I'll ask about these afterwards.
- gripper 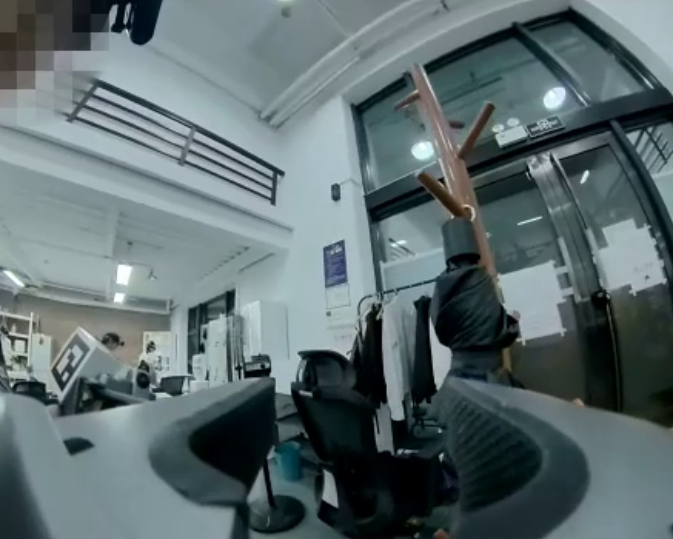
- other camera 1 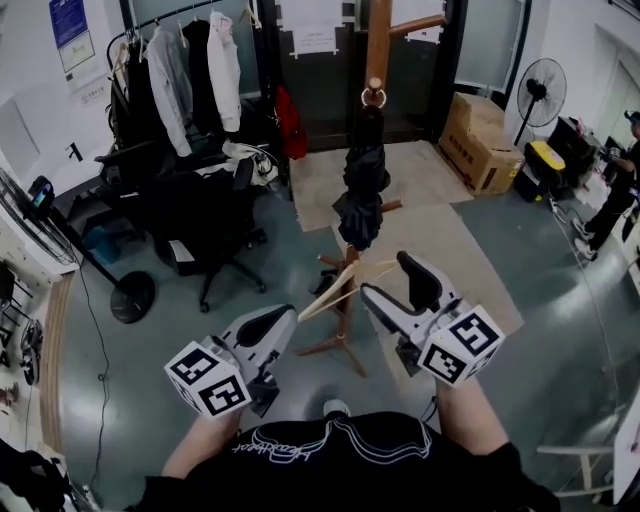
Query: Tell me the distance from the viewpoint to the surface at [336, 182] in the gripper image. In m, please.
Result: 2.48m
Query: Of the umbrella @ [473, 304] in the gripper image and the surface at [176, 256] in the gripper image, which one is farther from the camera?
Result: The surface at [176, 256] in the gripper image
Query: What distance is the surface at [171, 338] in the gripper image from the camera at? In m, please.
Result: 5.31m
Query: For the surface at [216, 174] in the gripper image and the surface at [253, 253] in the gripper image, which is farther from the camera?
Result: The surface at [253, 253] in the gripper image
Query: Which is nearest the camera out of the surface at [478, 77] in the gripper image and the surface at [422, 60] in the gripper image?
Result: The surface at [478, 77] in the gripper image
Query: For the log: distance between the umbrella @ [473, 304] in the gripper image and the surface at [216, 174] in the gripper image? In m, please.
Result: 2.94m
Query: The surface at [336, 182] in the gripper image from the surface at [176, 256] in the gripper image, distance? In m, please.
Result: 2.75m
